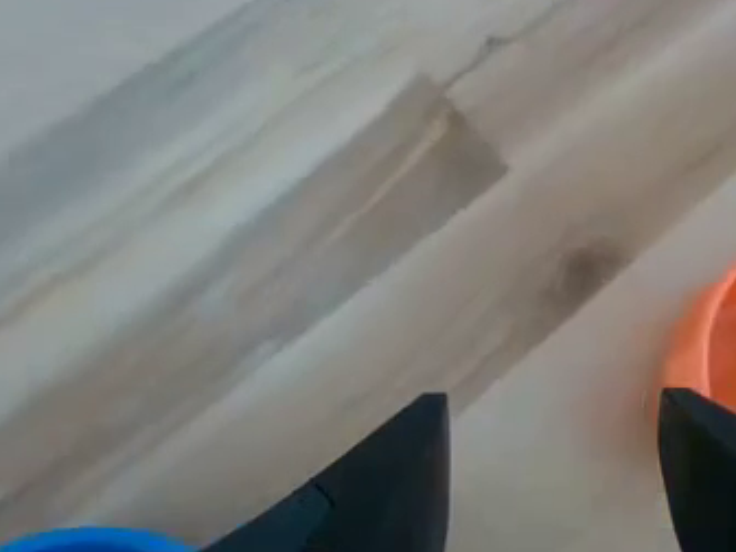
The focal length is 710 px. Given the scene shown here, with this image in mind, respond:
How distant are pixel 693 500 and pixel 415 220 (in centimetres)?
15.3

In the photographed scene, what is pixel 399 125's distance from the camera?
234 mm

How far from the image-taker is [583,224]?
0.233 meters

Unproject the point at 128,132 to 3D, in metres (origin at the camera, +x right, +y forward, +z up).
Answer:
(-0.070, 0.227, 0.043)

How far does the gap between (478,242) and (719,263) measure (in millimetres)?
88

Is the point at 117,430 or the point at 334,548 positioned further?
the point at 117,430

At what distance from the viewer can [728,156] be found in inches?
9.56

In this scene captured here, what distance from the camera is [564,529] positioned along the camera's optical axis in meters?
0.213

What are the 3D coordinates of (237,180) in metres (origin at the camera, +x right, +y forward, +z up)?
(-0.038, 0.227, 0.029)

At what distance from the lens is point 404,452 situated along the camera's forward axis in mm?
81

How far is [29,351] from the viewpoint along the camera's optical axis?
213mm

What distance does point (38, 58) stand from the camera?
0.752 feet

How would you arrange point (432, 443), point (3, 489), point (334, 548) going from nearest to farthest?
point (334, 548) → point (432, 443) → point (3, 489)

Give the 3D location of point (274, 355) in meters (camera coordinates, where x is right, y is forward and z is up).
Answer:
(-0.026, 0.217, -0.024)

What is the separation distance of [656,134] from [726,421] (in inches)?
7.12

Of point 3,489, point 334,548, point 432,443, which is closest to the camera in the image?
point 334,548

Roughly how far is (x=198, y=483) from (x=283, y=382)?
0.036 meters

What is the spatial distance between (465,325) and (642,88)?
10.9 centimetres

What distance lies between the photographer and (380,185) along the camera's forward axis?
0.754 ft

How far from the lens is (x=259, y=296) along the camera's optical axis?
220mm

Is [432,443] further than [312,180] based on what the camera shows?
No

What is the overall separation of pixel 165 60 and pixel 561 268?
14.0cm
